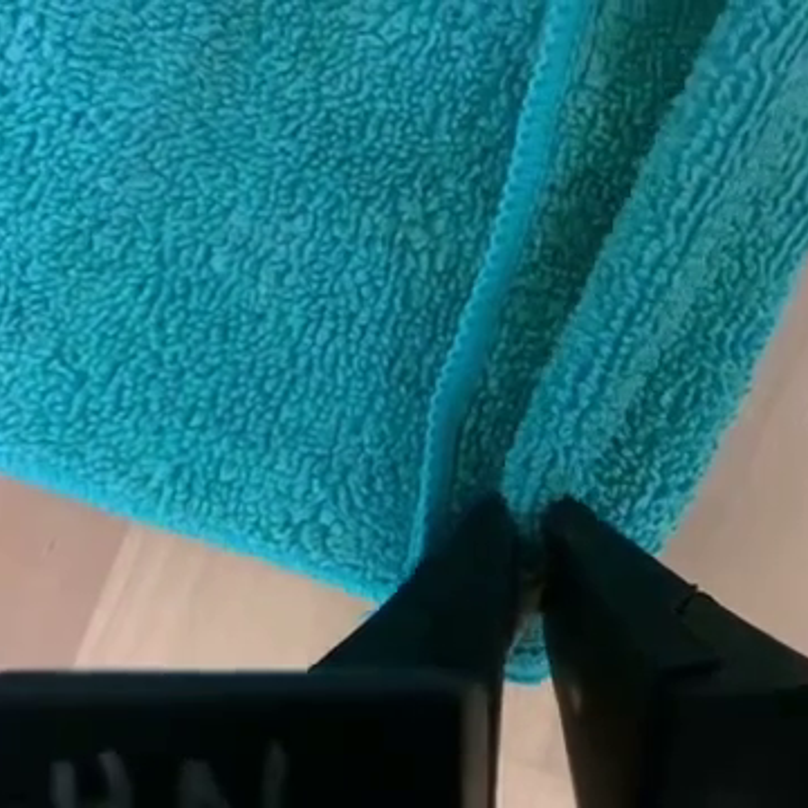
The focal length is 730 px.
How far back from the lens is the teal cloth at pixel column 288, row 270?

Approximately 0.118 m.

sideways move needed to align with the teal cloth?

0.038 m to the left.

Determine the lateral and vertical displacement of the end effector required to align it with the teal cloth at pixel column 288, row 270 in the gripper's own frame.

0.038 m to the left; 0.037 m up.

